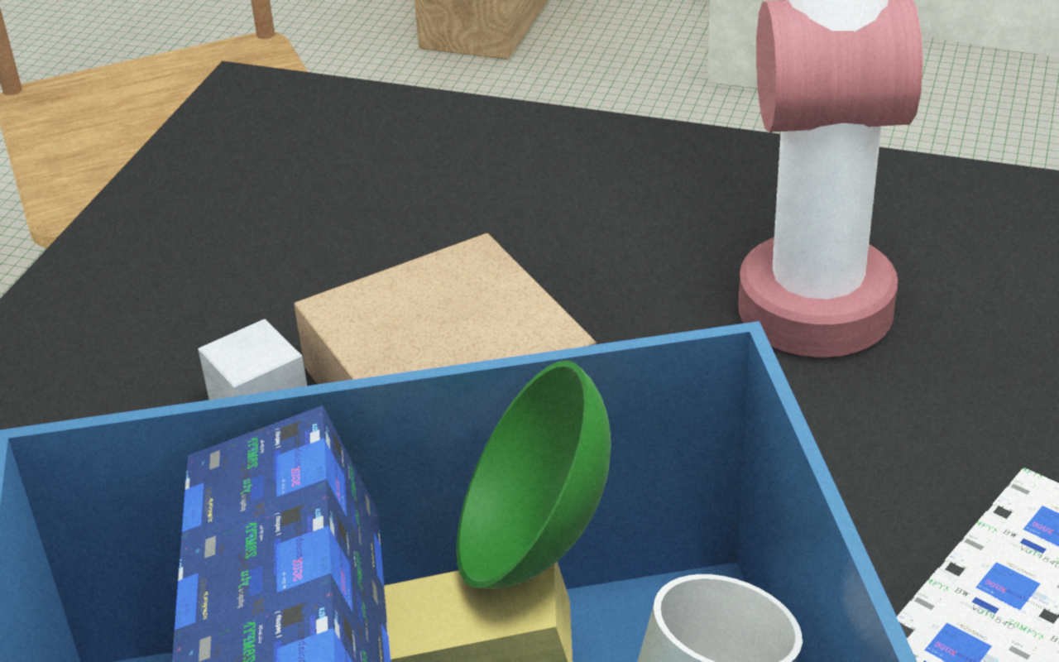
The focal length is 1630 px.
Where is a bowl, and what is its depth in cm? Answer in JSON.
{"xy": [535, 480], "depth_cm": 79.6}
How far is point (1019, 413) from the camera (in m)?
1.02
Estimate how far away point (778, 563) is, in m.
0.83
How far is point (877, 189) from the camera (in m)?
1.22
